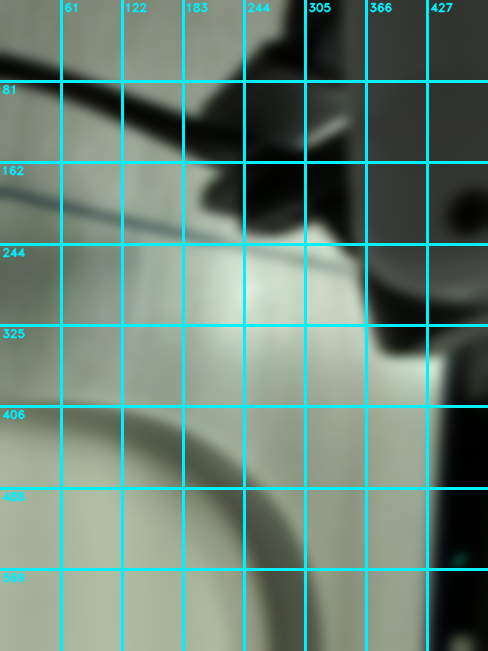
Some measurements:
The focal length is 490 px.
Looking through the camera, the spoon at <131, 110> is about 139 millimeters away.
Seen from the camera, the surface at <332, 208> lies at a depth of 115 millimeters.
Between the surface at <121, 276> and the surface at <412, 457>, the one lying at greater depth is the surface at <412, 457>.
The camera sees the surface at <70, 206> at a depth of 205 millimeters.
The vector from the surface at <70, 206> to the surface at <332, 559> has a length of 214 millimeters.
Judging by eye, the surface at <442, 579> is 294 millimeters from the camera.
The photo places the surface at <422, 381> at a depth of 294 millimeters.
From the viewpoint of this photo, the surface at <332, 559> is 256 millimeters away.
